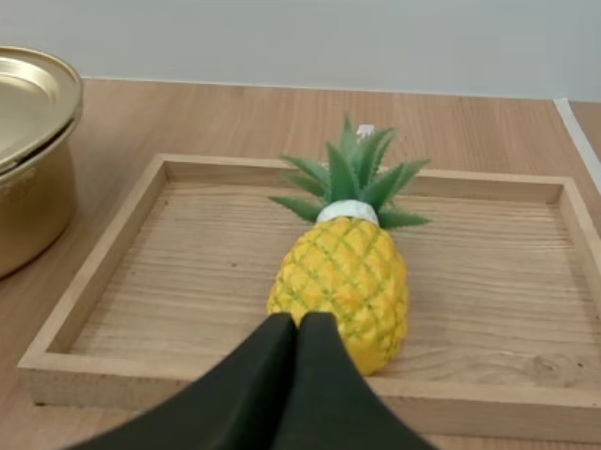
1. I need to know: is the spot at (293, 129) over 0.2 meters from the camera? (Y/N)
Y
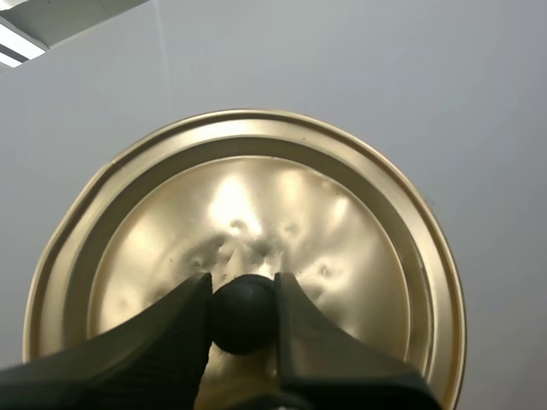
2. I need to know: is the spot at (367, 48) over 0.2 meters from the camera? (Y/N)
Y
